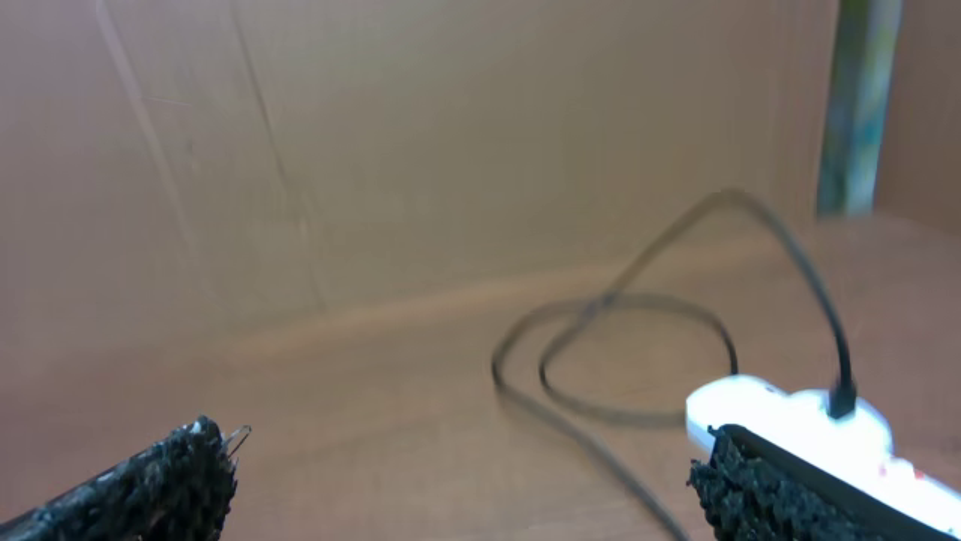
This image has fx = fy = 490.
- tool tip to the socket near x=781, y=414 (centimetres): 26.5
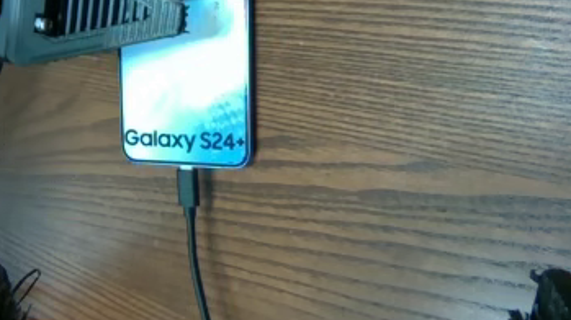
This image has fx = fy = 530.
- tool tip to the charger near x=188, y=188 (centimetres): 20.5
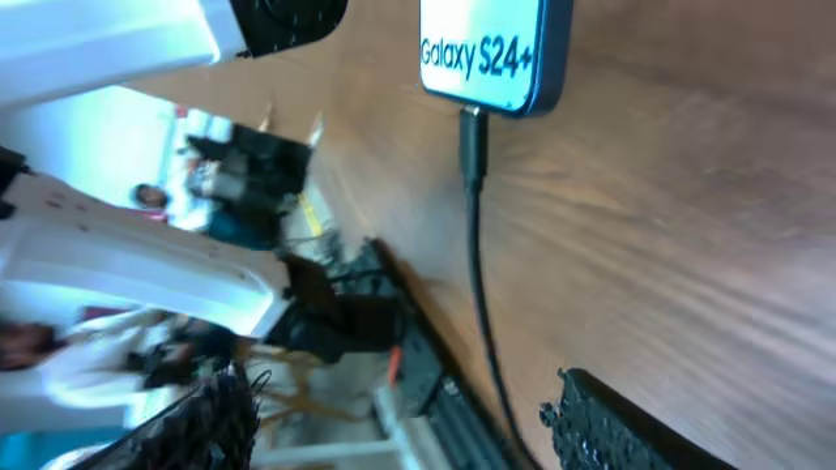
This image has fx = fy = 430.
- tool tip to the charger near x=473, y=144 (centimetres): 7.5
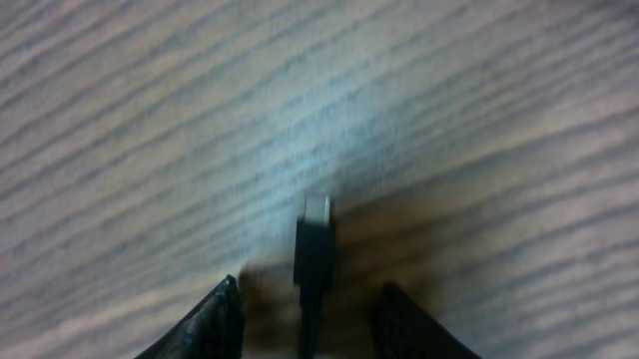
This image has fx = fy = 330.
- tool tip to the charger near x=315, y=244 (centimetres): 1.5
